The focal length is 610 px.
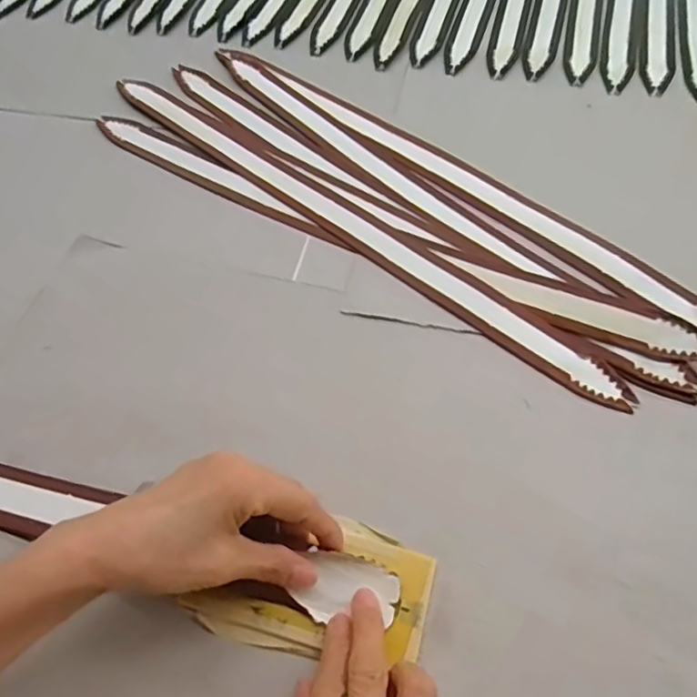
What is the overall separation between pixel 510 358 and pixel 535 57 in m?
0.380

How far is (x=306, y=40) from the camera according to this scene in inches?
26.86

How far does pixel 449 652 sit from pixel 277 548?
0.110 meters

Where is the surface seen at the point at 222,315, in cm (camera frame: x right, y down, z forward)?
(-10.1, -2.7, 48.9)

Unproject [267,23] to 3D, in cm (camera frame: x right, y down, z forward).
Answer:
(-9.4, -37.4, 70.1)

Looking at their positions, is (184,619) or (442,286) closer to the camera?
(184,619)

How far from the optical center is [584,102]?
605 mm

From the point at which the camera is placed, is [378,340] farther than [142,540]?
Yes

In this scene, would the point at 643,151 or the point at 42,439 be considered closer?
the point at 42,439

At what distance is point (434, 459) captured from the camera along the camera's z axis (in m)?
0.403

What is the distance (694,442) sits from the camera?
0.399 m

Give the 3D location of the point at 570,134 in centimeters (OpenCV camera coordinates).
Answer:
(21.1, -20.4, 58.1)

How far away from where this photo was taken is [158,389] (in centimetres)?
45.4

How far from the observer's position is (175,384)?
458 mm

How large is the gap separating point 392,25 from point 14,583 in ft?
2.166

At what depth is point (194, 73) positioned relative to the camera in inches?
25.79

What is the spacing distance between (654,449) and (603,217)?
21.7cm

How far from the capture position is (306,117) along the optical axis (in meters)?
0.608

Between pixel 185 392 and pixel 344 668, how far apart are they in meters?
0.229

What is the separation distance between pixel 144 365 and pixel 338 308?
0.155 metres

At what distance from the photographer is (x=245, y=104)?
624 mm

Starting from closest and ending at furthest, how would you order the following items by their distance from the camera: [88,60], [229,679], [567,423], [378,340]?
1. [229,679]
2. [567,423]
3. [378,340]
4. [88,60]

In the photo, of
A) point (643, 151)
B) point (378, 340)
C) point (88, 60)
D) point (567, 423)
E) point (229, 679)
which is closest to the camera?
point (229, 679)
